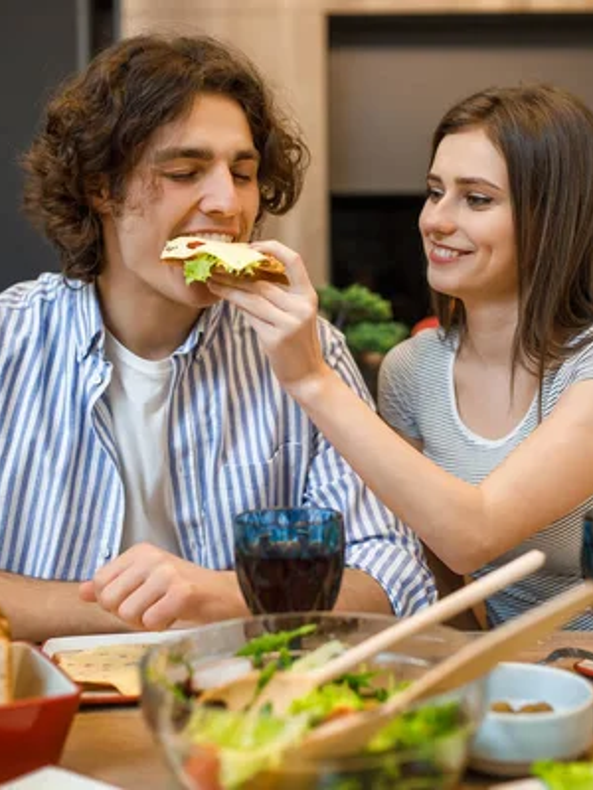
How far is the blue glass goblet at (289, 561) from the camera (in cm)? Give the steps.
Endpoints: (233, 560), (344, 560)
Real size ≈ 9.7 cm
Size in the image = 344 - 233 = 111 px
Focal length ≈ 1230 px
Depth = focal length · real size / size in the image = 1230 · 9.7 / 111 = 107.5 cm
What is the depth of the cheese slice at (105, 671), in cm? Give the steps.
Endpoints: (52, 655), (143, 655)
Real size ≈ 8.8 cm
Size in the image = 143 - 52 = 91 px
Depth = focal length · real size / size in the image = 1230 · 8.8 / 91 = 118.9 cm
